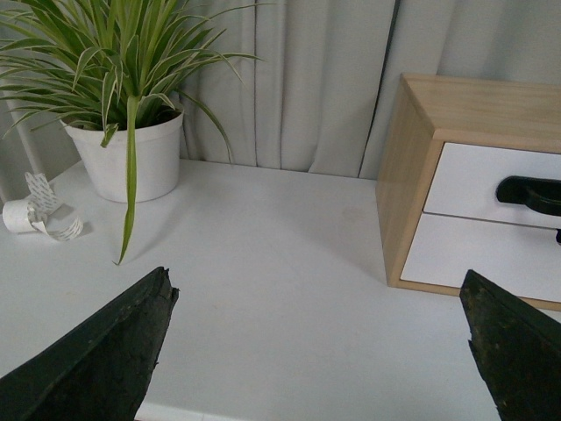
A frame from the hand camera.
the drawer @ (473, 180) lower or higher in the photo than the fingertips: higher
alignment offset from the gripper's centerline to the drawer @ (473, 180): right 186 mm, then down 78 mm
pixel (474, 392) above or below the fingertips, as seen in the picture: below
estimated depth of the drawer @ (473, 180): 351 mm
